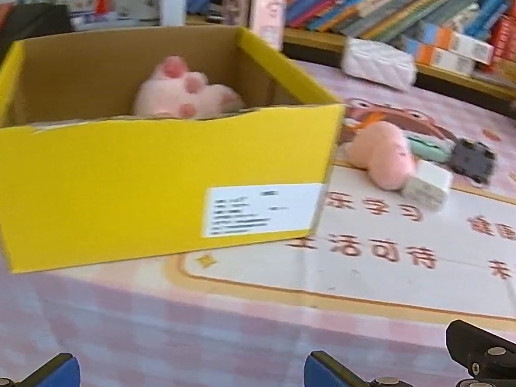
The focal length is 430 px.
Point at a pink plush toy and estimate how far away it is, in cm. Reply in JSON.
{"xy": [183, 91], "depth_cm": 38.4}
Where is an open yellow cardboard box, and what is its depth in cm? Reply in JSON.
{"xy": [135, 180], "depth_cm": 26.3}
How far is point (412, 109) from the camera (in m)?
0.575
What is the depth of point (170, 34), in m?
0.393
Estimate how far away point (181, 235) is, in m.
0.305
